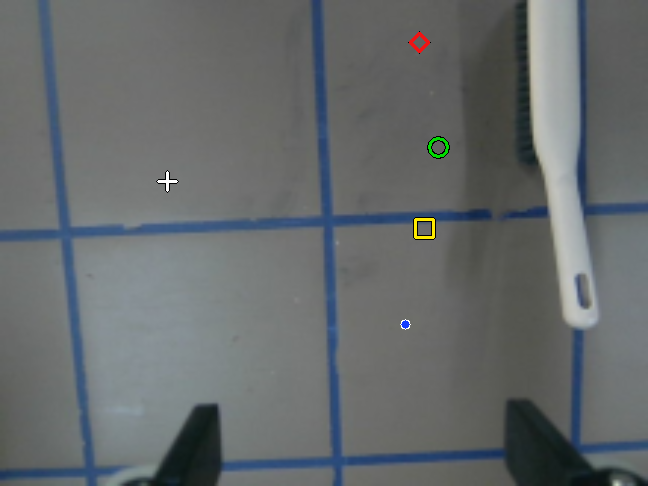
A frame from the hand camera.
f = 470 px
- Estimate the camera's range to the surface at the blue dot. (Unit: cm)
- approximately 44.9 cm
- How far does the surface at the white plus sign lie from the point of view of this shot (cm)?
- approximately 43.0 cm
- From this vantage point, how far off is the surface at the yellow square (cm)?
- approximately 43.8 cm
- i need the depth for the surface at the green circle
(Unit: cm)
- approximately 43.0 cm
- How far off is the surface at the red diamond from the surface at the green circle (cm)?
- approximately 9.4 cm
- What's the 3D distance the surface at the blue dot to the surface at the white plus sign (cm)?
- approximately 25.9 cm
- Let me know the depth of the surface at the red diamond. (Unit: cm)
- approximately 41.8 cm
